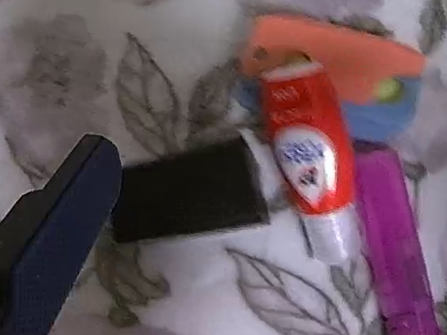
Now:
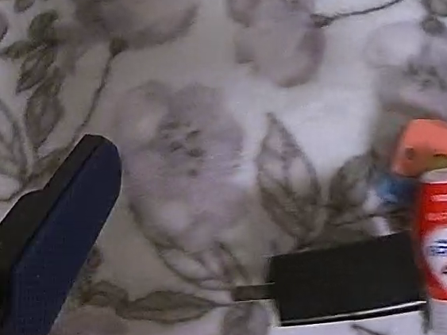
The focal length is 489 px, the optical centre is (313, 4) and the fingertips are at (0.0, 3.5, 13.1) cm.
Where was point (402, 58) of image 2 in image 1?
out of view
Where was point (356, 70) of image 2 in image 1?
out of view
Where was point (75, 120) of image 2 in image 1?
out of view
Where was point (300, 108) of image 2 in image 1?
[159, 24]
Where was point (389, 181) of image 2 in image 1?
[244, 86]
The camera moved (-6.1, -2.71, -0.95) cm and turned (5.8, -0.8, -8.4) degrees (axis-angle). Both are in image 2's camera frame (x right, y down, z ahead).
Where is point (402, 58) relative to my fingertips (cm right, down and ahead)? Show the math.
In image 1: out of view, so can't triangulate
Estimated depth: about 23.6 cm
Right of the camera = (x - centre x) * depth / focal length = (402 - 313) * 23.6 / 489 = 4.3 cm
Down from the camera = (y - centre y) * depth / focal length = (58 - 4) * 23.6 / 489 = 2.6 cm
From the fingertips = (right, down, depth) - fingertips = (4.3, 2.6, 23.6) - (0.0, 3.5, 13.1) = (4.3, -0.9, 10.5) cm
If I closed now, would that point be between the fingertips? no
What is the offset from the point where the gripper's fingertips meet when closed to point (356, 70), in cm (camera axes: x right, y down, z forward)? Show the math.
In image 1: out of view, so can't triangulate
Estimated depth: about 22.9 cm
Right of the camera = (x - centre x) * depth / focal length = (356 - 313) * 22.9 / 489 = 2.0 cm
Down from the camera = (y - centre y) * depth / focal length = (70 - 4) * 22.9 / 489 = 3.1 cm
From the fingertips = (right, down, depth) - fingertips = (2.0, 3.1, 22.9) - (0.0, 3.5, 13.1) = (2.0, -0.4, 9.8) cm
If I closed now, would that point be between the fingertips? no
